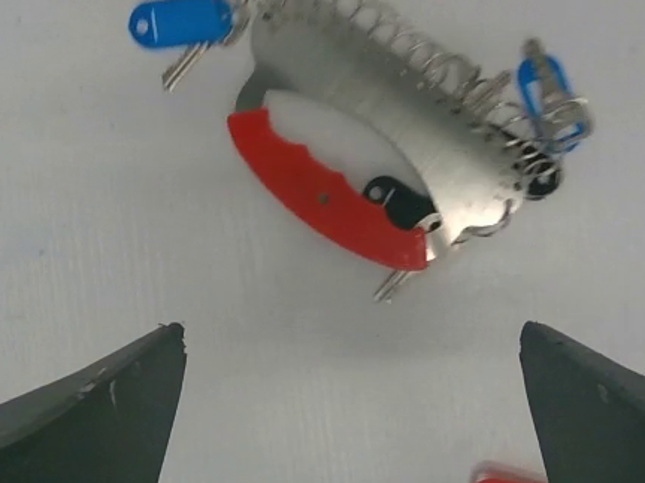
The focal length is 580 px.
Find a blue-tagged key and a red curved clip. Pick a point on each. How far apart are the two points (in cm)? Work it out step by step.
Blue-tagged key: pixel (184, 21), depth ≈ 27.1 cm
Red curved clip: pixel (314, 193), depth ≈ 27.9 cm
Gap across the image ≈ 10.0 cm
Depth gap = 27.9 - 27.1 = 0.8 cm
Distance = sqrt(gap across the image^2 + depth gap^2) = sqrt(10.0^2 + 0.8^2) = 10.0 cm
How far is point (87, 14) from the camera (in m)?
0.272
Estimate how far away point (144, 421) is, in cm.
12.1
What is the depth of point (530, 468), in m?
0.299
